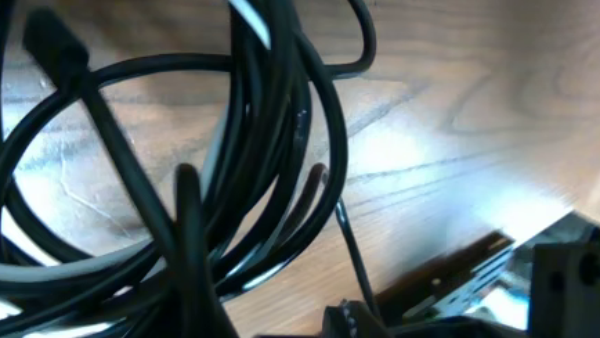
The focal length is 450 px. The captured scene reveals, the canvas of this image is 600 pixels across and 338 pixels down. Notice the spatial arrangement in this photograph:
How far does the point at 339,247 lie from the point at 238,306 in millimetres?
83

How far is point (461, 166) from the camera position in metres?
0.39

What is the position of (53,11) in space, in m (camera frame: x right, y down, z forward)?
(-0.073, -0.047, 0.128)

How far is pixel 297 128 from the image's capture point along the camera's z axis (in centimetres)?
11.7

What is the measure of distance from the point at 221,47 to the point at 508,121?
31.9 centimetres

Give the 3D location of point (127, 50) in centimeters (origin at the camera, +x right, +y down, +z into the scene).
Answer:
(-5.9, -4.0, 14.9)

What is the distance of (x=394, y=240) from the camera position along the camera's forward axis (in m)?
0.37

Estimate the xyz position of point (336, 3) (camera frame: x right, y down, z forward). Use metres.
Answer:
(0.016, -0.075, 0.205)

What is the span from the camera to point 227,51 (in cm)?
17.6

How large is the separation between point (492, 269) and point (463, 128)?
0.792 feet

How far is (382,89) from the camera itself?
0.26m

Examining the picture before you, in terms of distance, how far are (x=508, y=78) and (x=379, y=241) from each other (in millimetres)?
166

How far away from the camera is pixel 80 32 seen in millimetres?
136

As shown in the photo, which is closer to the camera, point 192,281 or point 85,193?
point 192,281

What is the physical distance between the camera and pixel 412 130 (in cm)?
30.4

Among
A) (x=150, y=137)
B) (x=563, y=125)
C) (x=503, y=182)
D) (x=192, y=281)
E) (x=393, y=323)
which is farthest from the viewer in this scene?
(x=563, y=125)

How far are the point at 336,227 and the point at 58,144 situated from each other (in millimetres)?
188

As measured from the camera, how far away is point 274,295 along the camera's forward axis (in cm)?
28.5

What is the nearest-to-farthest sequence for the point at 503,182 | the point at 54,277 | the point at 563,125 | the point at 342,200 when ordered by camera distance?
the point at 54,277 → the point at 342,200 → the point at 503,182 → the point at 563,125

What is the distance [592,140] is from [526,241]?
170mm

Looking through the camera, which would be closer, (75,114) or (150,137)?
(75,114)

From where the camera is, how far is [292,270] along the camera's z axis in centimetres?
28.5

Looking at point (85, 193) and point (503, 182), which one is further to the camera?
point (503, 182)
